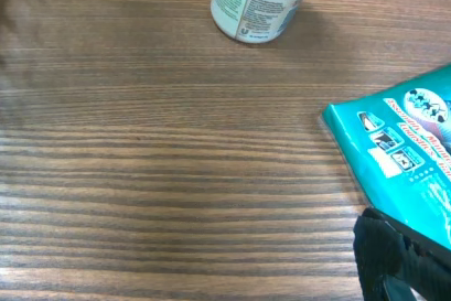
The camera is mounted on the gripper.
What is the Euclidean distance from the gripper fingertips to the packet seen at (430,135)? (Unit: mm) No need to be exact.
It's 244 millimetres.
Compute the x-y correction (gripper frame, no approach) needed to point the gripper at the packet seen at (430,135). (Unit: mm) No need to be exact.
Shift 184 millimetres right and 60 millimetres down.
